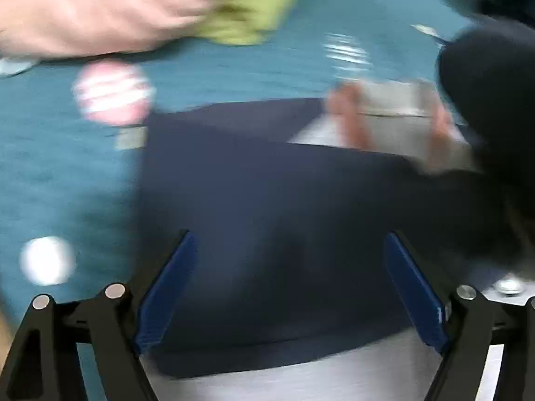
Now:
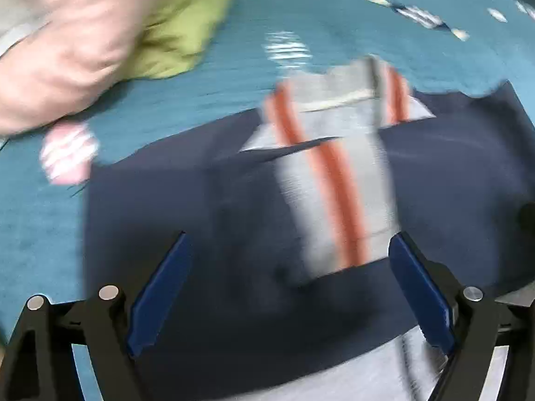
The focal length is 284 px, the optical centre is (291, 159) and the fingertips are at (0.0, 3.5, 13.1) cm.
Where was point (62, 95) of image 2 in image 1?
[131, 31]
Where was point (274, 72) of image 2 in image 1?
[332, 70]
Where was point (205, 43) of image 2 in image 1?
[277, 24]
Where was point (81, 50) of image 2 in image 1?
out of view
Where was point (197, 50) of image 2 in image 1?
[270, 28]
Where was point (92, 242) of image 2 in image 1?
[146, 189]
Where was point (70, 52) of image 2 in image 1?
out of view
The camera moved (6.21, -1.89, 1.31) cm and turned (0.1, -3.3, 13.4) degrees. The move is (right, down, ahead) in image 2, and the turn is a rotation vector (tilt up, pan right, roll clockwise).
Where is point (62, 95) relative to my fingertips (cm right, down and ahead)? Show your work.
Match in image 1: (131, 31)
Lens distortion: too large to triangulate
Estimated depth: about 19.5 cm
Right of the camera: about -21.2 cm
Down from the camera: about -5.9 cm
From the fingertips = (right, down, depth) - fingertips = (-21.2, -5.9, 19.5) - (0.0, 3.5, 13.1) = (-21.2, -9.4, 6.4) cm
Between the fingers? no
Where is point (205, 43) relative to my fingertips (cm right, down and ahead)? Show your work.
Match in image 1: (277, 24)
Lens distortion: large, but it has little effect on this depth
With the camera's turn undone = (277, 24) rotated by (-0.1, 3.3, -13.4) degrees = (263, 30)
Parallax in x = 263 - 205 = 58 px
Pixels from centre = 263 - 291 = -28 px
Depth = (focal length * move right - pixels from centre * move ahead) / parallax = (284 * 6.21 - (-28) * 1.31) / 58 = (1763.64 - (-36.68)) / 58 = 1800.32 / 58 = 31.0 cm
Right of the camera: about -10.3 cm
Down from the camera: about -13.9 cm
From the fingertips = (right, down, depth) - fingertips = (-10.3, -13.9, 31.0) - (0.0, 3.5, 13.1) = (-10.3, -17.4, 17.9) cm
Between the fingers? no
